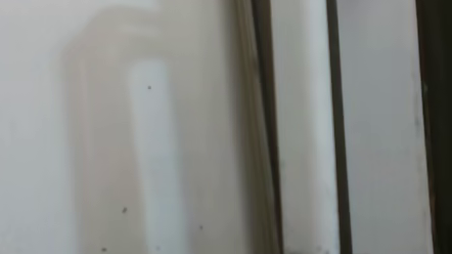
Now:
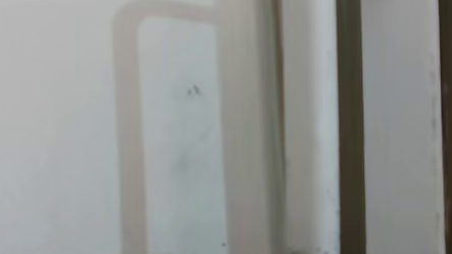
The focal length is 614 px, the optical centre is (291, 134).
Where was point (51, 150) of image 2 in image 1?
out of view
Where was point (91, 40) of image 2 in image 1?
out of view
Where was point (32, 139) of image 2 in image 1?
out of view
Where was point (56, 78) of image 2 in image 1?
out of view
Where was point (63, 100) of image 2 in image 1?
out of view
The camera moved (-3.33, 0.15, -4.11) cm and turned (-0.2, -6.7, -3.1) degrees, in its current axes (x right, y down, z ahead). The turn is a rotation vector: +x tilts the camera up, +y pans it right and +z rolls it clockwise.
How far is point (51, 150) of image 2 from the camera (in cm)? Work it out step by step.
Match in image 1: out of view, so can't triangulate
Depth by eye ~ 13.8 cm
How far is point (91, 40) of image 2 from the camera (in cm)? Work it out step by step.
Match in image 1: out of view, so can't triangulate
Depth by eye ~ 14.7 cm
